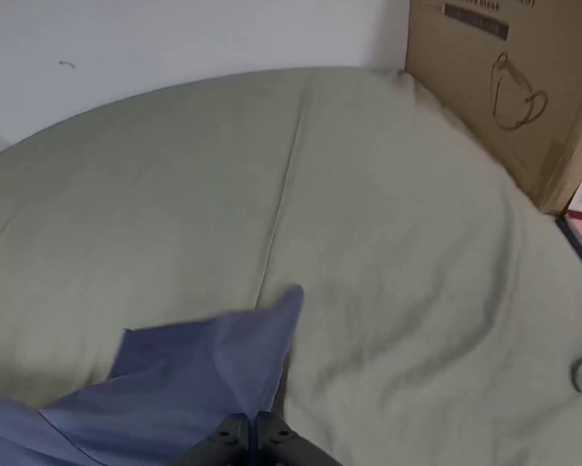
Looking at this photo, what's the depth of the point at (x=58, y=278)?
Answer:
Around 28.8 centimeters.
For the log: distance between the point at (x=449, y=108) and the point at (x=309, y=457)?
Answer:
Around 70.3 centimeters.
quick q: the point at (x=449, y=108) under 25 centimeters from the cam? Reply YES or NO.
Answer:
NO.
